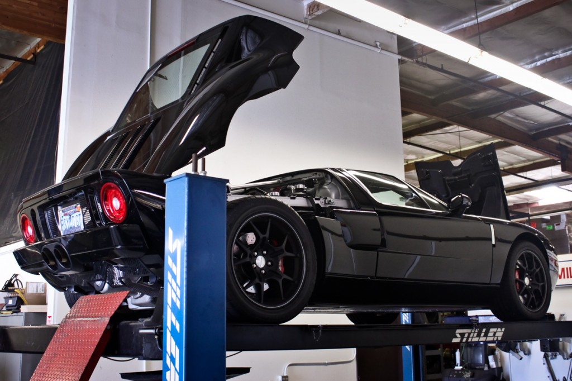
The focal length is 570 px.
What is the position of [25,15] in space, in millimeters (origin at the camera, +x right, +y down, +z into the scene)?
(-2669, -1792, 5805)

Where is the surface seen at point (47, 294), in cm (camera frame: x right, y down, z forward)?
(-205, 89, 487)

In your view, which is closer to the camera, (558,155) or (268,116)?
(268,116)

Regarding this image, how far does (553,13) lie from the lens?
287 inches

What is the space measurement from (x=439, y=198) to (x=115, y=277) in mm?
2661

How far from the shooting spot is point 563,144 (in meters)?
12.6

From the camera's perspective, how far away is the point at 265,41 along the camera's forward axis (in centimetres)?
266

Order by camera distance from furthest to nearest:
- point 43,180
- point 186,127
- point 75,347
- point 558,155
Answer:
point 558,155
point 43,180
point 186,127
point 75,347

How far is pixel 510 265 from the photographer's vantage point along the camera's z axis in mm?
3604

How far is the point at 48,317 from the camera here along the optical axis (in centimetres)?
463

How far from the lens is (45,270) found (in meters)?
2.74

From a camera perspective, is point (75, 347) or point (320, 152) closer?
point (75, 347)

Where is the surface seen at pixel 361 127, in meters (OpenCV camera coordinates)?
(0.98, -0.82, 7.36)

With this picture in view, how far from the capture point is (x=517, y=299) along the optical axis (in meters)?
3.57

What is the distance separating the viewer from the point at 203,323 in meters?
1.67

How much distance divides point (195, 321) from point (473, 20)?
6.91 meters

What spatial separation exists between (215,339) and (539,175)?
15292mm

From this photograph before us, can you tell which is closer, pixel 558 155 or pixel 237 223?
pixel 237 223

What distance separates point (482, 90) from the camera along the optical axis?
938cm

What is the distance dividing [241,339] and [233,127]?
174 inches

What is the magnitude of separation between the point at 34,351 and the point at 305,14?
19.0 feet

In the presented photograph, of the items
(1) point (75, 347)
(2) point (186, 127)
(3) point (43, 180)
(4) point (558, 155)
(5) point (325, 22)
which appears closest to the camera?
(1) point (75, 347)

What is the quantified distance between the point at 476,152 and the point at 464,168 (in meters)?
0.16
